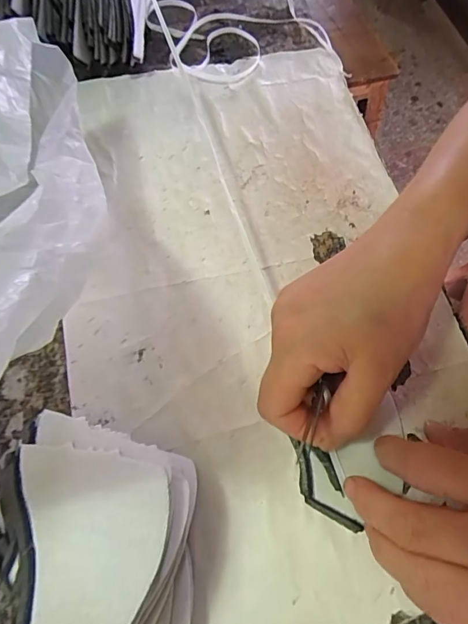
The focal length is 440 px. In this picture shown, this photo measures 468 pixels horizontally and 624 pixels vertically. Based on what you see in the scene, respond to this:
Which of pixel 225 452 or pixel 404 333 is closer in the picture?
pixel 404 333

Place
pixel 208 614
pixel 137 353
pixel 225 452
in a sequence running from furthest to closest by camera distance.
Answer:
1. pixel 137 353
2. pixel 225 452
3. pixel 208 614

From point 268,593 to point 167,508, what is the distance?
8.0cm

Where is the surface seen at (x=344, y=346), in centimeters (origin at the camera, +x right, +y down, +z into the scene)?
(5.3, 1.6, 20.6)

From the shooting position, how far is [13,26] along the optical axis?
0.274 m

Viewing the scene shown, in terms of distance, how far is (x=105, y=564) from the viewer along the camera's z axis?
7.15 inches

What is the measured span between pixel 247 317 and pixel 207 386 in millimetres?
52

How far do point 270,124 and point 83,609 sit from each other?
347mm

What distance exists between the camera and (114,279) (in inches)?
12.40

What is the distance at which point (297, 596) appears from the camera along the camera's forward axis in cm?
22.4

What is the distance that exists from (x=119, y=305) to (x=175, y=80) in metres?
0.227

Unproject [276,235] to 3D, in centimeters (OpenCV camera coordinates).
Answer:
(3.2, -5.6, 32.4)

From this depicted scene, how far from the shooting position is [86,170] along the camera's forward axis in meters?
0.310

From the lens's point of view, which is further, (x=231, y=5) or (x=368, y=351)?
(x=231, y=5)

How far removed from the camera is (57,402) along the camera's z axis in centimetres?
28.3

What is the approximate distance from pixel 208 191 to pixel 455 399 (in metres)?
0.232

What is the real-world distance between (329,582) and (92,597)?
11.8 centimetres

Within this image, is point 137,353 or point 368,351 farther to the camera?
point 137,353

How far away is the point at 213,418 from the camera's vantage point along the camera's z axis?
26.8 centimetres

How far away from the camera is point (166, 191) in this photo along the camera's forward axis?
349 millimetres

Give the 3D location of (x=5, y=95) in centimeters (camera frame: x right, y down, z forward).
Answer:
(-11.2, -10.9, 23.9)

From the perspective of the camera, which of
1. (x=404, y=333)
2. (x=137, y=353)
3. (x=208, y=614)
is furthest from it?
(x=137, y=353)

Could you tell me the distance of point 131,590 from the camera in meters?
0.176
